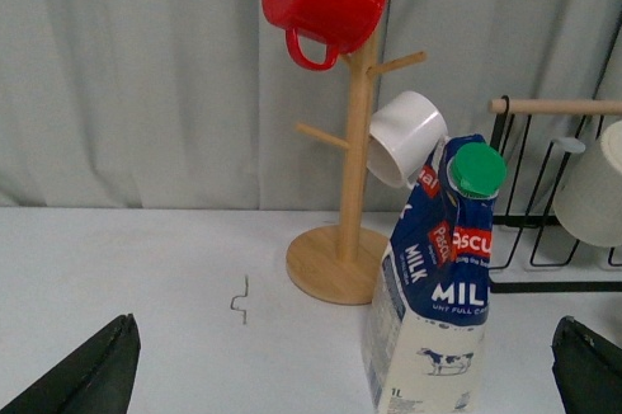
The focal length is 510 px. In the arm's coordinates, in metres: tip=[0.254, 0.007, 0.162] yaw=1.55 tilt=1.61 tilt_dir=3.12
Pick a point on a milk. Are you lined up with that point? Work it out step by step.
Milk: at (433, 283)
Spot straight below the gripper: below the image
Offset right in the image ≈ 0.081 m
Offset up in the image ≈ 0.169 m
Image right, in the arm's axes = (cos(yaw), sin(yaw)) = (cos(1.55), sin(1.55)) = (0.021, 1.000)
Image up, in the arm's axes = (-sin(yaw), cos(yaw)) = (-1.000, 0.021)
Move = offset right × image right + offset up × image up = 0.081 × (0.021, 1.000) + 0.169 × (-1.000, 0.021) = (-0.167, 0.085) m
New position = tip + move = (0.254, 0.007) + (-0.167, 0.085) = (0.087, 0.092) m
Distance to move = √((-0.167)² + 0.085²) = 0.187 m
Lined up (within 0.02 m)? 0.187 ≥ 0.02, so no
